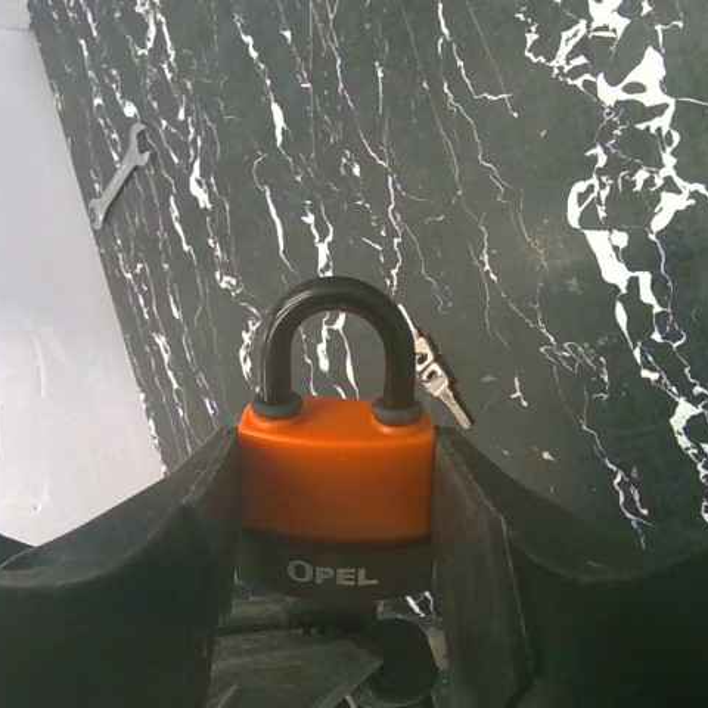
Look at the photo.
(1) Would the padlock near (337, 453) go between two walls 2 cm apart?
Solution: no
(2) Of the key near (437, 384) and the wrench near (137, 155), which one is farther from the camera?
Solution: I'd go with the wrench.
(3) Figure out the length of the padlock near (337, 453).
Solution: Approximately 6.8 cm.
